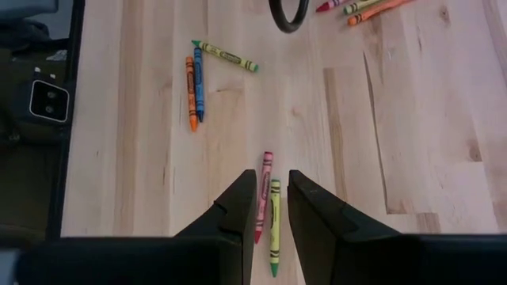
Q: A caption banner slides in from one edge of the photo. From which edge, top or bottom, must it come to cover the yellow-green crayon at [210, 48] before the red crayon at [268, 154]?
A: top
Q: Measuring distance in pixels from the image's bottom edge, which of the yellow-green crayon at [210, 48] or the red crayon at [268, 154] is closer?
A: the red crayon
